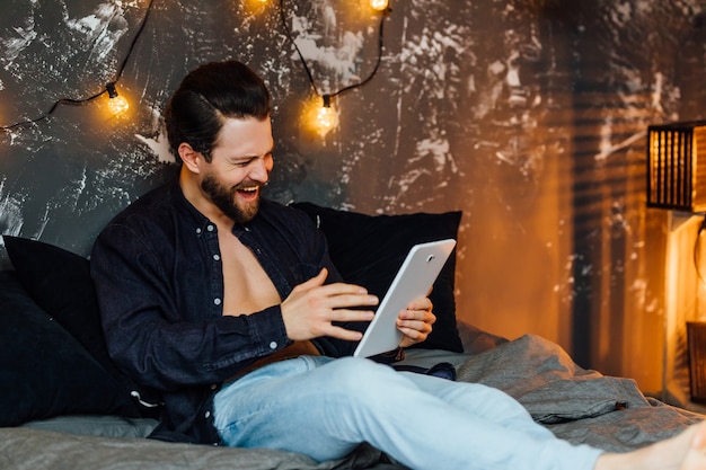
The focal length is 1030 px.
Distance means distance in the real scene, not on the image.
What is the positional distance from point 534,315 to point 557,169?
506mm

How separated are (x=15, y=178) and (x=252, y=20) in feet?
2.60

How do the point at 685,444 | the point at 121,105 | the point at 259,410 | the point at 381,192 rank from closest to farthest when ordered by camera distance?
the point at 685,444
the point at 259,410
the point at 121,105
the point at 381,192

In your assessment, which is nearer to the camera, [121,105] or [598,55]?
[121,105]

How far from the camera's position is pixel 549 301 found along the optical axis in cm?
357

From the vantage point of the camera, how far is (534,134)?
3.44 meters

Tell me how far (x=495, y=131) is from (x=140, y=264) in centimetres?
161

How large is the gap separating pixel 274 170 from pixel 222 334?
1.06 m

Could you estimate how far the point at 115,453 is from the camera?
5.51 feet

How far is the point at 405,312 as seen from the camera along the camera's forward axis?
2.09 meters

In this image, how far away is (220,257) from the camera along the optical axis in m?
2.23

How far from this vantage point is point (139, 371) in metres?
1.98

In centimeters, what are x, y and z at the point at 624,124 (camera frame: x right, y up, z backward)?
(95, 39, -360)

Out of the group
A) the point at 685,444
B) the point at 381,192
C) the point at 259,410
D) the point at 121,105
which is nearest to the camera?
the point at 685,444

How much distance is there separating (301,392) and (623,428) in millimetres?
636

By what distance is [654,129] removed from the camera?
132 inches

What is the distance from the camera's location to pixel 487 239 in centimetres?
340

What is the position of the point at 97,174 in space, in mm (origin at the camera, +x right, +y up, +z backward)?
(-656, 156, -2639)

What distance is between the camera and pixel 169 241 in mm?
2176

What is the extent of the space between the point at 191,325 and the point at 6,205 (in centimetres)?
78

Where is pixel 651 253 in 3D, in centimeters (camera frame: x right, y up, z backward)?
(108, -7, -373)

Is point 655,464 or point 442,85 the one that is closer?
point 655,464

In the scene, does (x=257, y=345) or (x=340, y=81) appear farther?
(x=340, y=81)
